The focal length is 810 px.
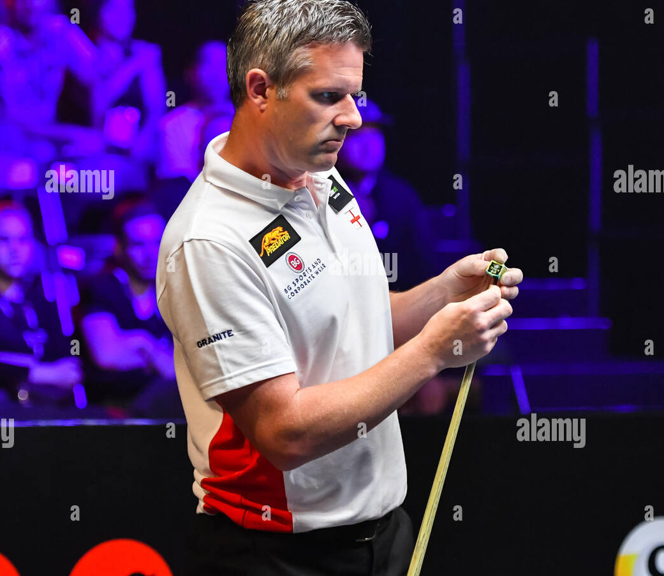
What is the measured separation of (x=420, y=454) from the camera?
117 inches

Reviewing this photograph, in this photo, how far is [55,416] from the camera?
294cm

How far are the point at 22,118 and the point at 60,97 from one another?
0.15m

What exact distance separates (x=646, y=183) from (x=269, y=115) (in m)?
1.94

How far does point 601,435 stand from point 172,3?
7.32 feet

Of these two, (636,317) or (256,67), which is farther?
(636,317)

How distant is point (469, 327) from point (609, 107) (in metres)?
1.82

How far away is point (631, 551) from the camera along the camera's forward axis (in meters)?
2.97

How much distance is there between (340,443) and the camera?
148cm

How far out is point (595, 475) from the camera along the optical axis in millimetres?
2970

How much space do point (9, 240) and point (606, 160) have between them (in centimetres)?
221

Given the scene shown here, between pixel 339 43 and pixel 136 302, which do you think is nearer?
pixel 339 43

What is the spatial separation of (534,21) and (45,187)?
6.16 feet

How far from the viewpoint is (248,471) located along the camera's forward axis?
1.56 metres

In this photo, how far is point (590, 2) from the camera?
296cm

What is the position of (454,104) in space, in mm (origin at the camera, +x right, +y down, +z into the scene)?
(456, -682, 2990)

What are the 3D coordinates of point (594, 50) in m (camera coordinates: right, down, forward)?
(0.98, -0.89, 2.98)

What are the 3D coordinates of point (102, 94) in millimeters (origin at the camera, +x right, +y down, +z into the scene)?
(-819, -691, 2920)

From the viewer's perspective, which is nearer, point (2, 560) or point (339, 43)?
point (339, 43)

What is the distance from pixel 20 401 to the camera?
116 inches

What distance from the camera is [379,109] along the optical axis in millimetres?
2974
